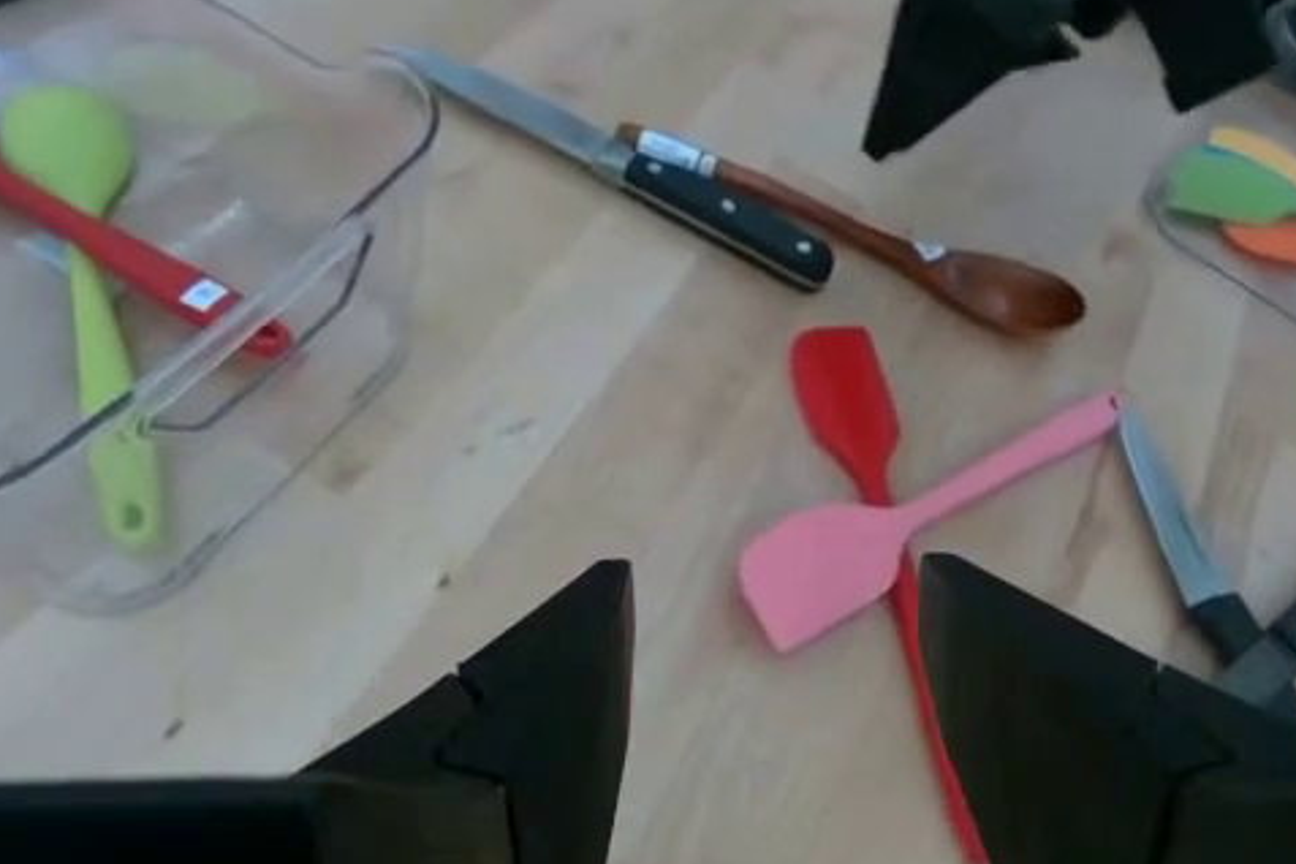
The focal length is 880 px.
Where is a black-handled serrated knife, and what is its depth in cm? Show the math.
Position in the image: (688, 196)
Edges: (422, 49), (829, 273)
Span in the image = sqrt((829 - 422)**2 + (273 - 49)**2) = 465 px
Real span ~ 21.1 cm
Distance from the camera = focal length * real span / span in the image = 880 * 21.1 / 465 = 39.9 cm
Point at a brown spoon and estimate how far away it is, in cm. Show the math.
Position in the image: (1014, 297)
Edges: (626, 143), (1076, 323)
Span in the image = sqrt((1076 - 626)**2 + (323 - 143)**2) = 485 px
Real span ~ 21.3 cm
Distance from the camera = focal length * real span / span in the image = 880 * 21.3 / 485 = 38.6 cm
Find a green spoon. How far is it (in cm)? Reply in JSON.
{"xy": [66, 148], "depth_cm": 31.7}
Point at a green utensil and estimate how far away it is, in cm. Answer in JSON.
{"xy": [1226, 188], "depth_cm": 45.8}
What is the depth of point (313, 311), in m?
0.32
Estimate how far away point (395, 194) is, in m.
0.35
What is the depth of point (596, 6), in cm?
44.1
